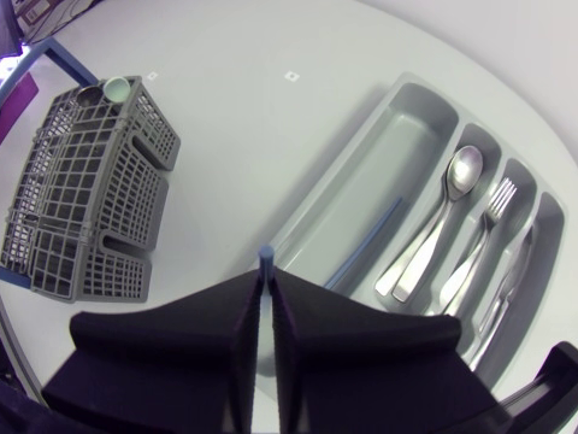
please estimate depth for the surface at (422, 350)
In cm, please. Depth: 4.2 centimetres.
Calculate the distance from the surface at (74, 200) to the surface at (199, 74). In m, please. roughly 0.277 metres
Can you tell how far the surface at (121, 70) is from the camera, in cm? 38.5 centimetres or so.
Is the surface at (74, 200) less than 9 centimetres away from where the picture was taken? no
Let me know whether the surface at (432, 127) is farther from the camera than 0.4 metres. no
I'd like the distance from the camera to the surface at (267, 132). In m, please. Somewhere near 0.319 metres.
